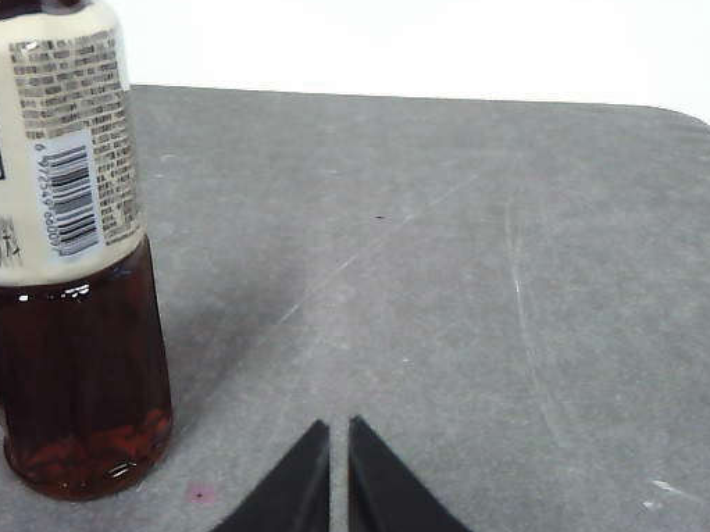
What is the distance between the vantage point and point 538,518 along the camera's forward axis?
9.60 inches

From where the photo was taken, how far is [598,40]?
677 mm

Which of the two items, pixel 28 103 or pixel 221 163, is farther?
pixel 221 163

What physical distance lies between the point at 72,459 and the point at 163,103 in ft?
1.546

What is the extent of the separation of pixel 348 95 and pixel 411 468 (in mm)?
510

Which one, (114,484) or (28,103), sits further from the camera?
(114,484)

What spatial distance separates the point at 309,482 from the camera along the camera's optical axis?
9.3cm

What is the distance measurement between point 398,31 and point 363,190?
9.94 inches

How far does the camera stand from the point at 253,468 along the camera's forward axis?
25.4cm

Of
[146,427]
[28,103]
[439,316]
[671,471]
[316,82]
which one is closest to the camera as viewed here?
[28,103]

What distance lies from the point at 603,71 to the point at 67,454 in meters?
0.662

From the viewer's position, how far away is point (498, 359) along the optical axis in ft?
1.072

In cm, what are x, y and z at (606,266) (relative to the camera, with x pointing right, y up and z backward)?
(16.4, 0.0, -41.6)

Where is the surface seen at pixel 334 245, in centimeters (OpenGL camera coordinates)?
(-1.4, 1.4, -41.4)

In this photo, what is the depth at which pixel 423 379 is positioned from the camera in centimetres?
30.8

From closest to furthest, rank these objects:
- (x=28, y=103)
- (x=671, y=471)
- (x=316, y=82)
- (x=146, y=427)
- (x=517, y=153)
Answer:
1. (x=28, y=103)
2. (x=146, y=427)
3. (x=671, y=471)
4. (x=517, y=153)
5. (x=316, y=82)

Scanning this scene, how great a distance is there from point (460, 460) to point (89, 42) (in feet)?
0.683

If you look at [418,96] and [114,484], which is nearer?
[114,484]

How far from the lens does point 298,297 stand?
0.359m

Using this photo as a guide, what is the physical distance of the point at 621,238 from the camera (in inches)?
17.74

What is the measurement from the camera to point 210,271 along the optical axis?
14.81 inches

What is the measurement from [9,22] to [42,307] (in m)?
0.081

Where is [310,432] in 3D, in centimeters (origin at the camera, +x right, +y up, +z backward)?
(-0.8, -3.0, -11.2)
